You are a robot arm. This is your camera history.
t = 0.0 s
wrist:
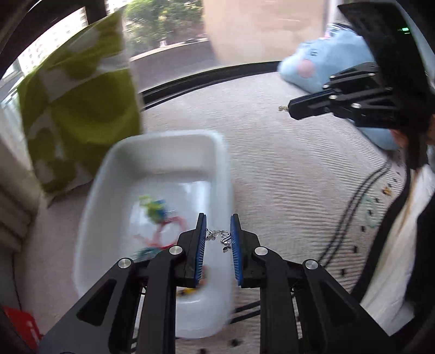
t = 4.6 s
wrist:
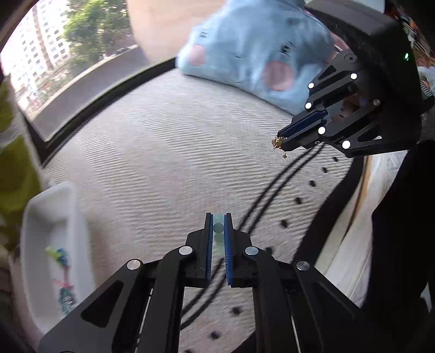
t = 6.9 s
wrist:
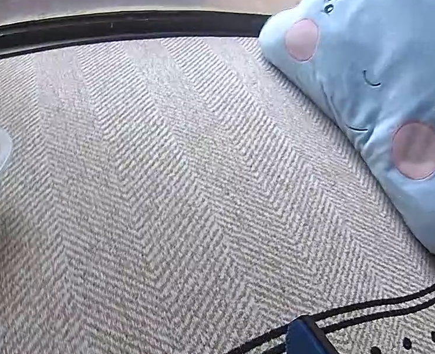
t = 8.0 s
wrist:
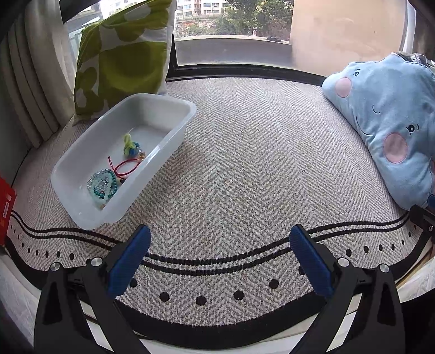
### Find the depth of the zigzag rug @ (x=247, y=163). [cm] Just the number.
30.6

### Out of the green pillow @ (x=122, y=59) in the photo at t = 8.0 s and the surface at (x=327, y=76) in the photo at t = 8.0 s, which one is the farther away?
surface at (x=327, y=76) in the photo at t = 8.0 s

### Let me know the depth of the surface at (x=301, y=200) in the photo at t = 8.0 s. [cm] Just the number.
26.0

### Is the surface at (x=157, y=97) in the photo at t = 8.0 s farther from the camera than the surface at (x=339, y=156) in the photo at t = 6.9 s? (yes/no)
no

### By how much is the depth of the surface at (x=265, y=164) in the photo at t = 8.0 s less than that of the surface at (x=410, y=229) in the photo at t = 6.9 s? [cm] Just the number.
12.1

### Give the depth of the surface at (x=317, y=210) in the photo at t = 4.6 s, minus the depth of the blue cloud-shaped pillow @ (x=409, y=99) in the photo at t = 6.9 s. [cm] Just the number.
-16.5

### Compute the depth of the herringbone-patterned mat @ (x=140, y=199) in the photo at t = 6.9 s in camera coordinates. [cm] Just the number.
36.2

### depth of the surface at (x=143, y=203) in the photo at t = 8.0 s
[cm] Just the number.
26.3

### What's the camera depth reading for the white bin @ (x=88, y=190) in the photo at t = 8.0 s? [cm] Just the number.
27.3

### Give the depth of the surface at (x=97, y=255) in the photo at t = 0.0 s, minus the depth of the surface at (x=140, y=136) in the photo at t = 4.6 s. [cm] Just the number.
-15.4

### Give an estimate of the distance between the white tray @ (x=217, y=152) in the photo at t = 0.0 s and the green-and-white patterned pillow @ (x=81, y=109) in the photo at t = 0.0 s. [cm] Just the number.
28.0

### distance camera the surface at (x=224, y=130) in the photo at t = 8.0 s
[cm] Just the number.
35.9

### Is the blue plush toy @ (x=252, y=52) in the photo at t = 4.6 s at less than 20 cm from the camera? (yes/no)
no

